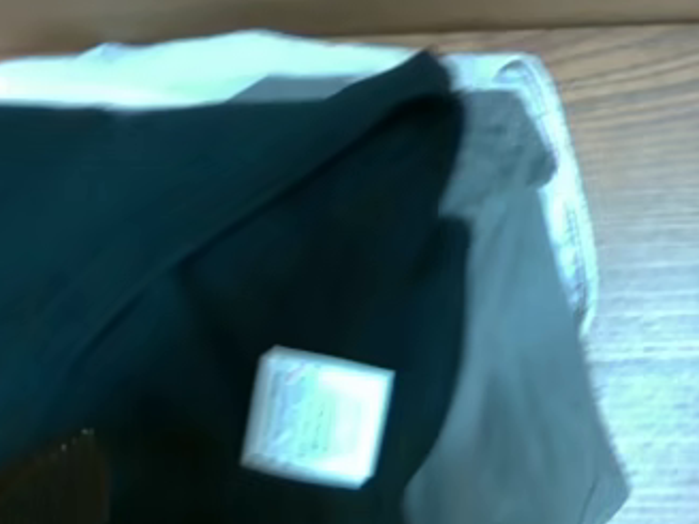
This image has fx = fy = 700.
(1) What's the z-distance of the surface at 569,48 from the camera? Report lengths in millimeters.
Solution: 331 millimeters
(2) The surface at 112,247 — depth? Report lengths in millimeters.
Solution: 211 millimeters
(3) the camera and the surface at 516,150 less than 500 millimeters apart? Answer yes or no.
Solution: Yes
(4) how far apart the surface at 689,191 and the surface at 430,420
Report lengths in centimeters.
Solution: 19.9 centimeters
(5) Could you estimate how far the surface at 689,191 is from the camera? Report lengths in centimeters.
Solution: 30.9 centimeters
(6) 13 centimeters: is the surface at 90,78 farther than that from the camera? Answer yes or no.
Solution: Yes
